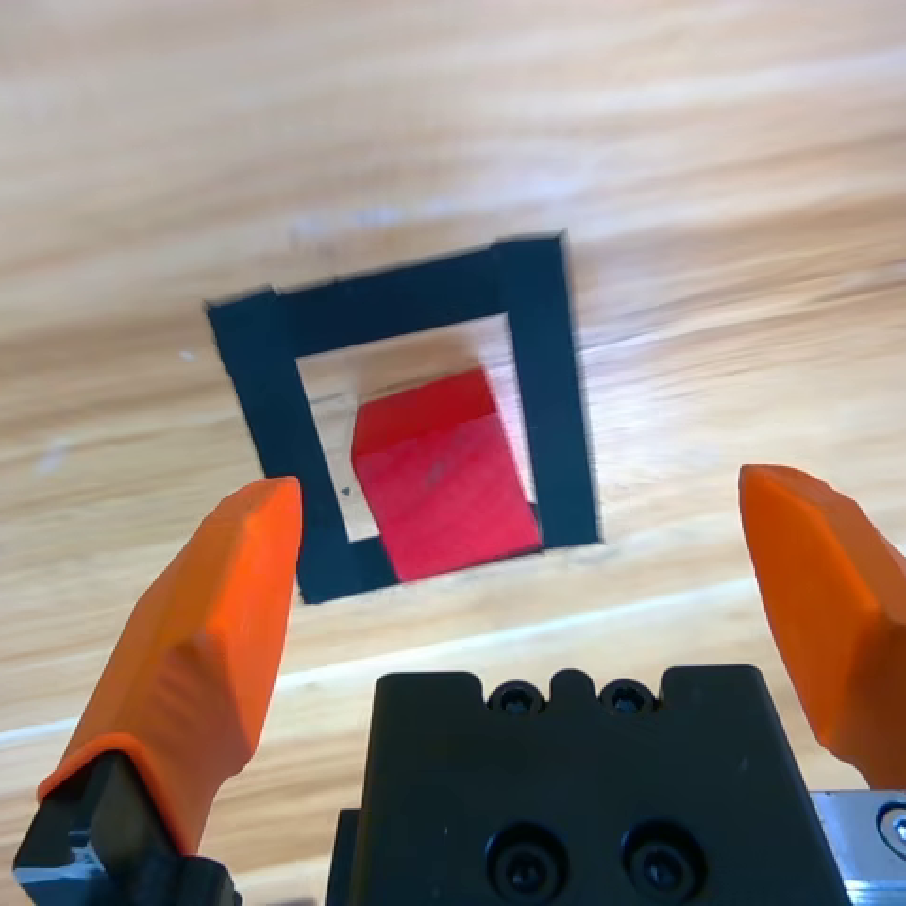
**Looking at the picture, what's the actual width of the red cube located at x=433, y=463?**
1.5 inches

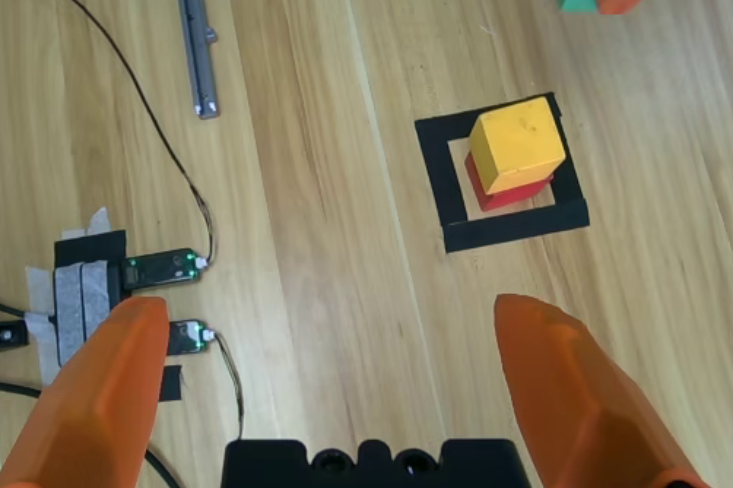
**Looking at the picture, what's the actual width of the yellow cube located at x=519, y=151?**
2.0 inches

